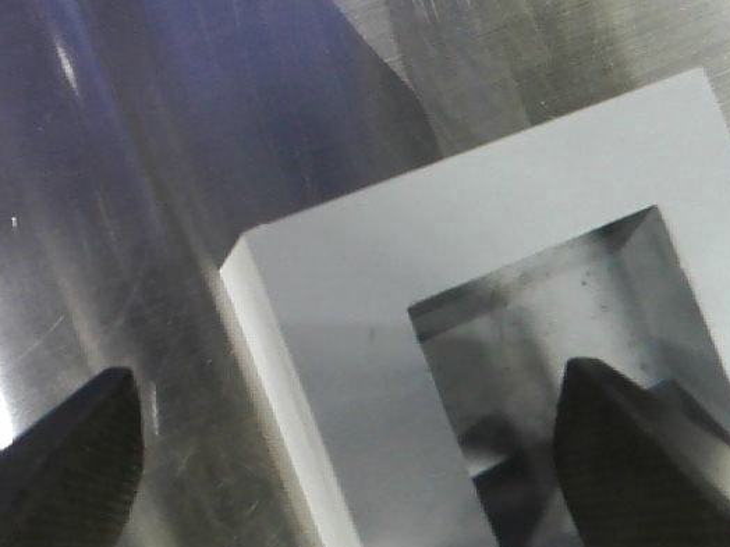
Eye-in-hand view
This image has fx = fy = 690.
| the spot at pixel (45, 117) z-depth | 17.4 centimetres |
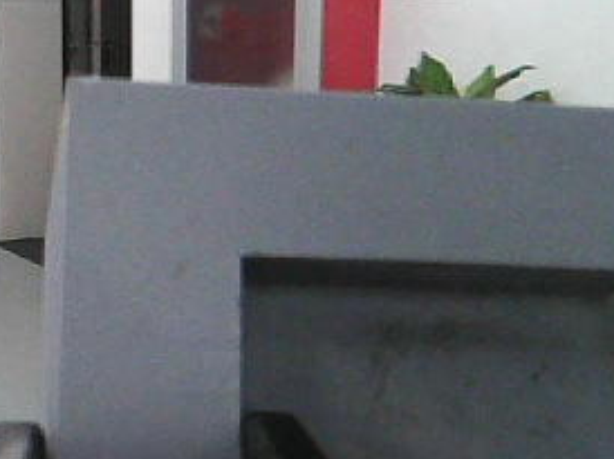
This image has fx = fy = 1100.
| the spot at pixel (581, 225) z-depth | 13.7 centimetres |
